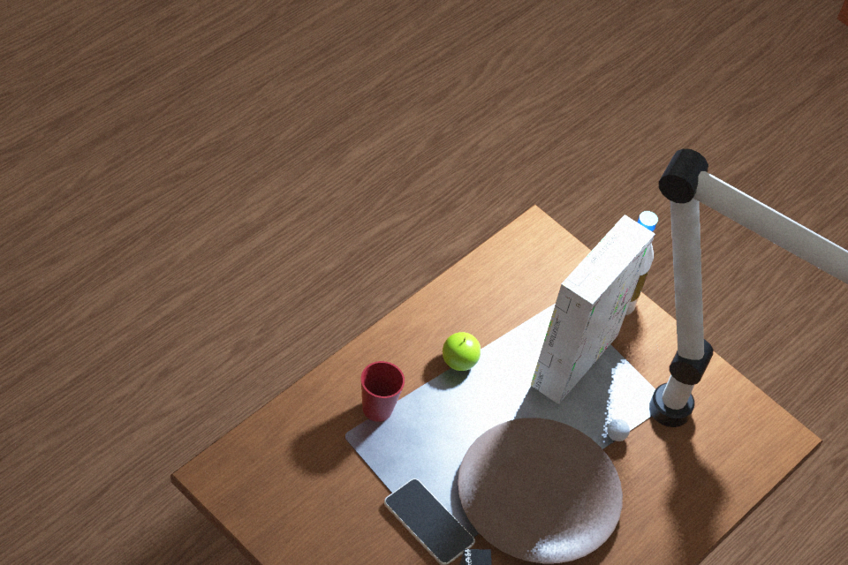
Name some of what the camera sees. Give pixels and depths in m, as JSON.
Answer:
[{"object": "plate", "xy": [540, 490], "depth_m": 2.646}, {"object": "phone", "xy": [429, 522], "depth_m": 2.584}]

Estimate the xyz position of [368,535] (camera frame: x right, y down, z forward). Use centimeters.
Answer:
(-8.5, 38.8, 257.0)

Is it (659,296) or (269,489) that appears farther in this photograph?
(659,296)

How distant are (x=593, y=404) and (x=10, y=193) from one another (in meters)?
1.524

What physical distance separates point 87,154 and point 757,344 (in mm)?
1533

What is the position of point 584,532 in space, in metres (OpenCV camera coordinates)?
(0.249, 0.388, 2.602)

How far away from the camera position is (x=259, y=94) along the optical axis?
390.3 centimetres

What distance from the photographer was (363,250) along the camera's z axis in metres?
3.666

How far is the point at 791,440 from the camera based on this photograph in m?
2.768

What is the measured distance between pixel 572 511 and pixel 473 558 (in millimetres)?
311

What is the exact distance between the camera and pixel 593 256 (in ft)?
8.476

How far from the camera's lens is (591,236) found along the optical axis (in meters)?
3.766

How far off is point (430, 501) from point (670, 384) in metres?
0.434

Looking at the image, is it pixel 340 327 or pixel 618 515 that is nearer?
pixel 618 515

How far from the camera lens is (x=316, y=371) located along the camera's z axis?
8.984 feet

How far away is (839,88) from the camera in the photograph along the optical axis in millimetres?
4143

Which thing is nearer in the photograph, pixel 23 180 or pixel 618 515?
pixel 618 515

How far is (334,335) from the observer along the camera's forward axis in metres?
3.523
